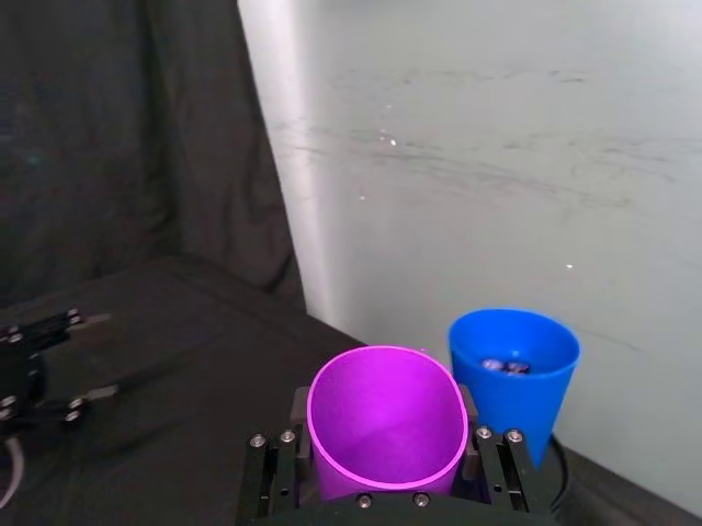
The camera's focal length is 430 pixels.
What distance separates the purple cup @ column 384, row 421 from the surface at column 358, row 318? I get 834 mm.
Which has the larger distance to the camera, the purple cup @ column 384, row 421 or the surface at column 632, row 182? The farther one is the surface at column 632, row 182.
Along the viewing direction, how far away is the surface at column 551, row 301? The surface at column 551, row 301 sits about 624 mm away.
